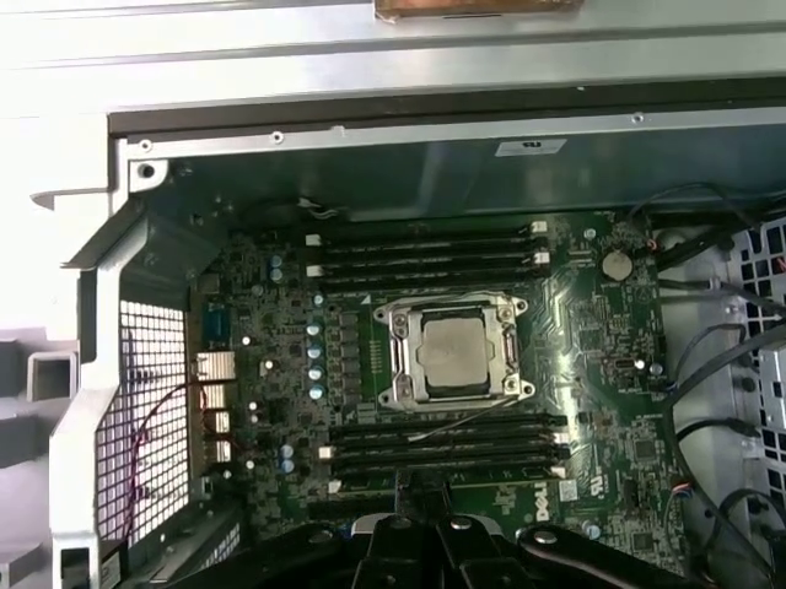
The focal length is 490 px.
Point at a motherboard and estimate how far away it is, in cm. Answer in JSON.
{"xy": [484, 352], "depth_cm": 31.6}
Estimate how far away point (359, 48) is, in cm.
36.4
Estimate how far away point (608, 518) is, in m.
0.314
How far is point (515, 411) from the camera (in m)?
0.320
